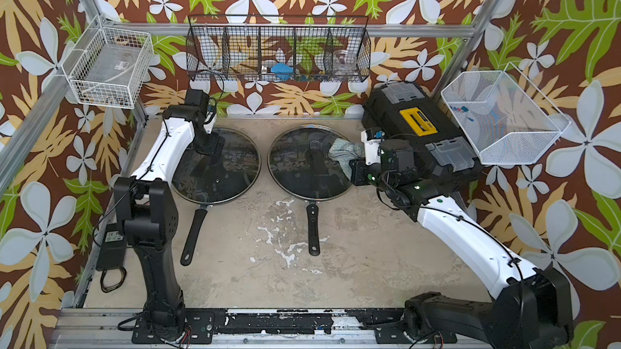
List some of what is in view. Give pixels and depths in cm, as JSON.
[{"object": "black base rail", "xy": [184, 328], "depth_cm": 69.6}, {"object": "blue object in basket", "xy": [283, 70], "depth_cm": 96.2}, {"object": "black wire basket", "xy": [260, 47], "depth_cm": 99.7}]
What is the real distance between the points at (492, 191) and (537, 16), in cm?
48.6
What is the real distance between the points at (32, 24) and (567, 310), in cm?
112.6
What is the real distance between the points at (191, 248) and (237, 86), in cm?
63.2
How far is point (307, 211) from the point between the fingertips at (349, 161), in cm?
19.4
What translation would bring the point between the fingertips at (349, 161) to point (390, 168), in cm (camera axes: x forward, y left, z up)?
-20.2, -3.3, -0.5
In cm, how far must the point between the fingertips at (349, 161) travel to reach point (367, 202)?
22.5
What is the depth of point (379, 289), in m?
0.821
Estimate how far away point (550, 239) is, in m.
0.701
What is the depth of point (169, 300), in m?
0.634
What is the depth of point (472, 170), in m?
0.889
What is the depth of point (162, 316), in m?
0.644
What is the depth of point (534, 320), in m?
0.404
